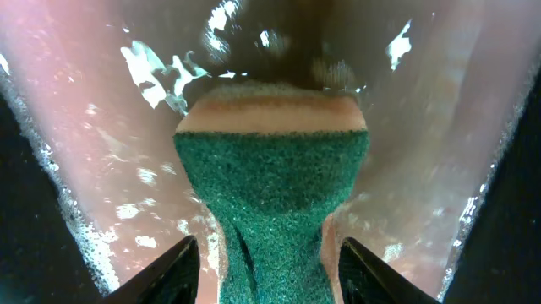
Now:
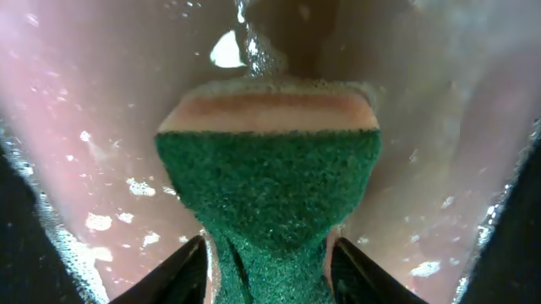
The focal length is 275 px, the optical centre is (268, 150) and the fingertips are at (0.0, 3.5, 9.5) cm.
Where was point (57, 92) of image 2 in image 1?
[80, 94]
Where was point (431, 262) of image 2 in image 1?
[419, 252]
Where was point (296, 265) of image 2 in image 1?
[295, 250]
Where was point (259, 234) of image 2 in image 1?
[263, 222]
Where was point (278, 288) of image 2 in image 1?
[280, 272]
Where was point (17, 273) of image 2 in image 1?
[42, 260]
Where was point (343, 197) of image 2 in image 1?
[336, 188]
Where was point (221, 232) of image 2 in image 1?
[230, 221]
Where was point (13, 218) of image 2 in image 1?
[39, 210]
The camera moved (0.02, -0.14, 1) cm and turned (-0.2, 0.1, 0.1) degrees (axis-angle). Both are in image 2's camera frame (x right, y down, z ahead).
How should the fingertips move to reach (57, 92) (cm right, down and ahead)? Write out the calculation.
Match in image 1: (80, 94)
Lens distortion: small
Without the rotation = (80, 94) rotated by (0.2, -0.1, -0.1) degrees = (79, 93)
Parallax in x = 79 - 57 = 22 px
Pixels from centre = 79 - 268 = -189 px
Depth = (focal length × move right - pixels from centre × move ahead) / parallax = (275 × 0.02 - (-189) × 1) / 22 = (5.5 - (-189)) / 22 = 194.5 / 22 = 8.8 cm
Right of the camera = (x - centre x) × depth / focal length = (57 - 268) × 8.8 / 275 = -6.8 cm
Down from the camera = (y - centre y) × depth / focal length = (92 - 150) × 8.8 / 275 = -1.9 cm
Offset = (right, down, depth) - fingertips = (-6.8, -1.9, 8.8) - (0.0, 3.5, 9.5) = (-6.8, -5.4, -0.7) cm
Between the fingers? no
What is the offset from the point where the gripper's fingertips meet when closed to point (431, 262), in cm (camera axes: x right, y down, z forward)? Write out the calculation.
Match in image 1: (419, 252)
Lens distortion: small
Without the rotation = (419, 252) rotated by (0.2, -0.1, -0.1) degrees = (418, 251)
Parallax in x = 418 - 431 = -13 px
Pixels from centre = 418 - 268 = 150 px
Depth = (focal length × move right - pixels from centre × move ahead) / parallax = (275 × 0.02 - 150 × 1) / (-13) = (5.5 - 150) / (-13) = -144.5 / (-13) = 11.1 cm
Right of the camera = (x - centre x) × depth / focal length = (431 - 268) × 11.1 / 275 = 6.6 cm
Down from the camera = (y - centre y) × depth / focal length = (262 - 150) × 11.1 / 275 = 4.5 cm
Offset = (right, down, depth) - fingertips = (6.6, 4.5, 11.1) - (0.0, 3.5, 9.5) = (6.6, 1.0, 1.6) cm
Between the fingers? no
